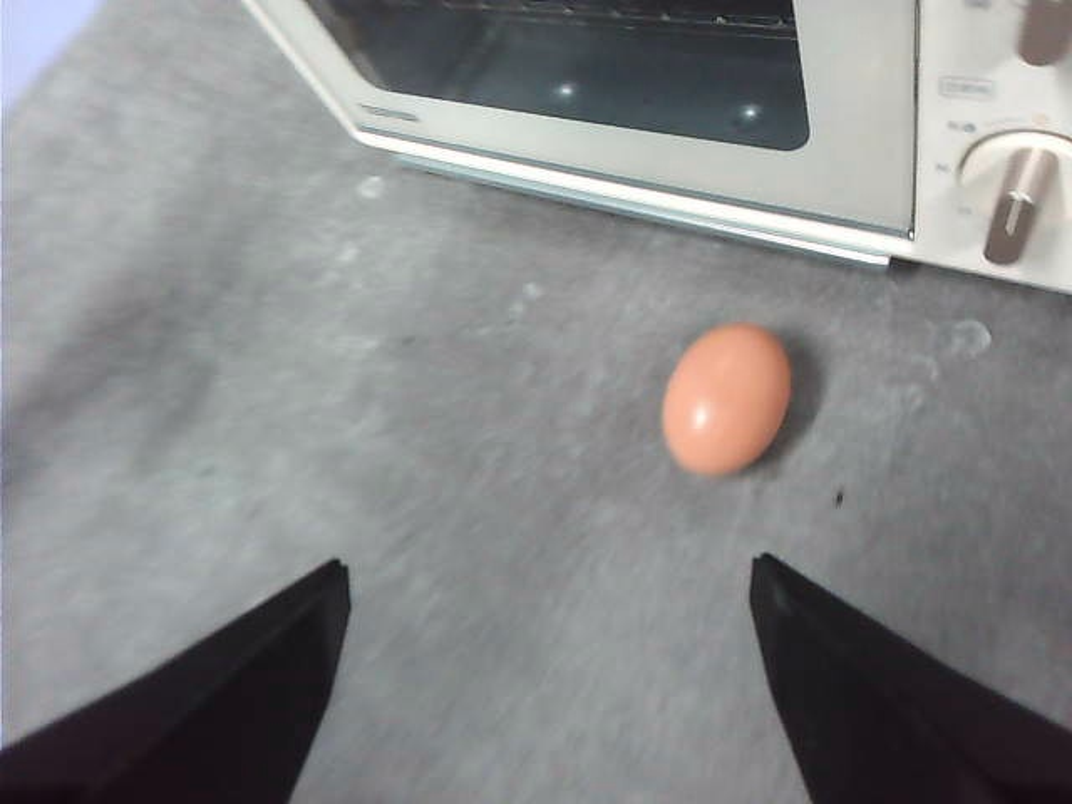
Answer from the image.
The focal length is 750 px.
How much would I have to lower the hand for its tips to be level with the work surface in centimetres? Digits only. 16.0
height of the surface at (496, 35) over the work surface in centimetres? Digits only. 2.1
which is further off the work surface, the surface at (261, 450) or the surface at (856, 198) surface at (856, 198)
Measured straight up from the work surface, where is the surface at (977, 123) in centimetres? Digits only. 9.8
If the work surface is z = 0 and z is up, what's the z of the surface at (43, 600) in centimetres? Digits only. 0.0
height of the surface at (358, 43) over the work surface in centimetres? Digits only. 8.2
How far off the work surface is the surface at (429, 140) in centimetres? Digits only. 3.5
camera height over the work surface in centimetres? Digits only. 27.6
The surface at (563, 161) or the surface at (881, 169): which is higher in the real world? surface at (881, 169)
